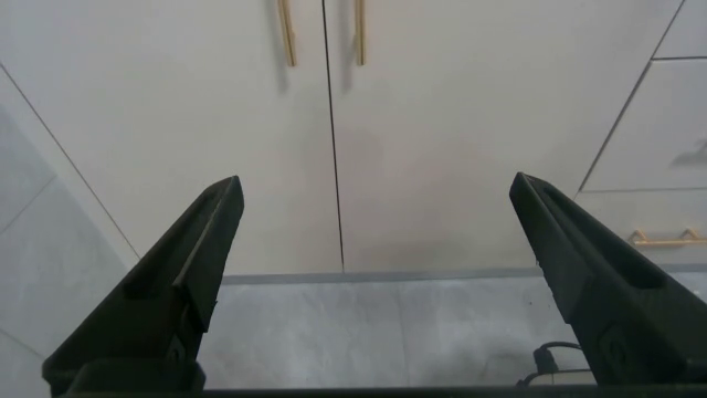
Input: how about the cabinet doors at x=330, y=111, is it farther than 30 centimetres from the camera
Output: Yes
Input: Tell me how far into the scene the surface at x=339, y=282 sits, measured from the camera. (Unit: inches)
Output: 33.8 inches
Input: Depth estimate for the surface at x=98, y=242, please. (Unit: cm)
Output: 64.8 centimetres
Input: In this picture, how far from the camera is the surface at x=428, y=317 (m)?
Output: 0.787 metres
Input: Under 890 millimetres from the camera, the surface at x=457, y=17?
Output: Yes
